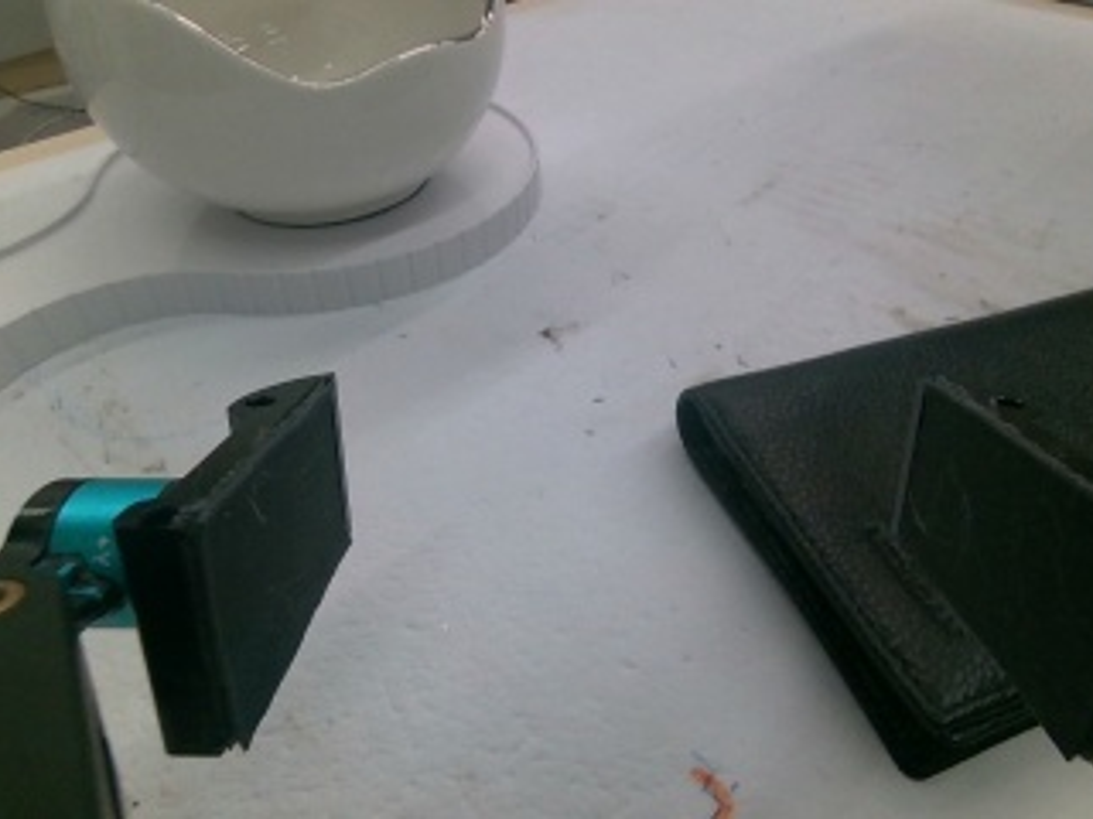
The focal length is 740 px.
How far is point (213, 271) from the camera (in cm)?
22.9
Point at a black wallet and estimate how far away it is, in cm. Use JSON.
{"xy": [886, 452], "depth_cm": 16.7}
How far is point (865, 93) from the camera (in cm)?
38.0
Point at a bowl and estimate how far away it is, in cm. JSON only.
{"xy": [292, 107], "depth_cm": 19.8}
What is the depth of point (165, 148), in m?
0.21
